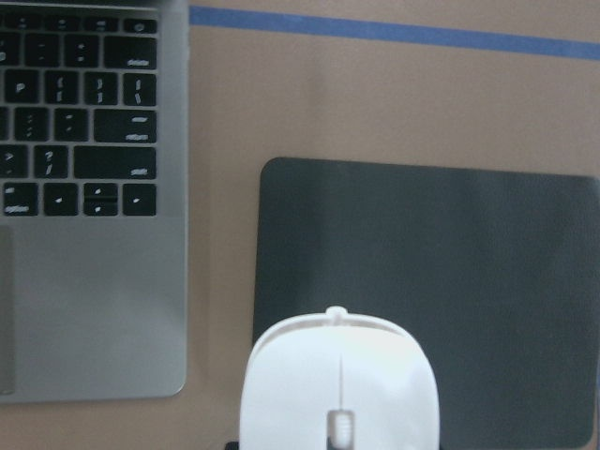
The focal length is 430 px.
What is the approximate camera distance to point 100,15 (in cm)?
22.0

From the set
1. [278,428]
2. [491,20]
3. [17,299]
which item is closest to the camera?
[278,428]

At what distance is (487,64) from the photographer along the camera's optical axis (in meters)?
0.251

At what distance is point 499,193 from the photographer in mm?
253

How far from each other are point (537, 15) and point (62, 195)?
283 millimetres

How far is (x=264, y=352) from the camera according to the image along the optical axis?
13.5 centimetres

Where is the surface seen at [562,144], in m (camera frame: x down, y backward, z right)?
(-0.049, -0.257, 0.156)

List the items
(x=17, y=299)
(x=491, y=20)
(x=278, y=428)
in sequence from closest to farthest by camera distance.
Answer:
(x=278, y=428) < (x=17, y=299) < (x=491, y=20)

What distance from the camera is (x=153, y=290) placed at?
0.227 meters

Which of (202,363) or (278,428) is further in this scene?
(202,363)

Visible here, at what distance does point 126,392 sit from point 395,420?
156 mm

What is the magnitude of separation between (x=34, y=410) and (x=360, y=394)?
19.4 centimetres

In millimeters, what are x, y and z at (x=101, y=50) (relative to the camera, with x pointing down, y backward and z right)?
(-90, -221, -101)

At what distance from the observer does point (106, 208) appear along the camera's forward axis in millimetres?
223

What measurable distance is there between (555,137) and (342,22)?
0.465ft

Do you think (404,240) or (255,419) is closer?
(255,419)

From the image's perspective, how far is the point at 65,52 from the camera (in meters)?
0.218

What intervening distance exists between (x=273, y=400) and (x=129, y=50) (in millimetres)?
187

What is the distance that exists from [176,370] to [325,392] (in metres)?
0.127

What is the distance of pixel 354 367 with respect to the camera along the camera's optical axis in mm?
131

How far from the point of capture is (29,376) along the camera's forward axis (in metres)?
0.222

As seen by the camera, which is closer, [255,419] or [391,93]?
[255,419]

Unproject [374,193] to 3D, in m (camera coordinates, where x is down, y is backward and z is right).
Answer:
(-0.019, -0.246, 0.042)
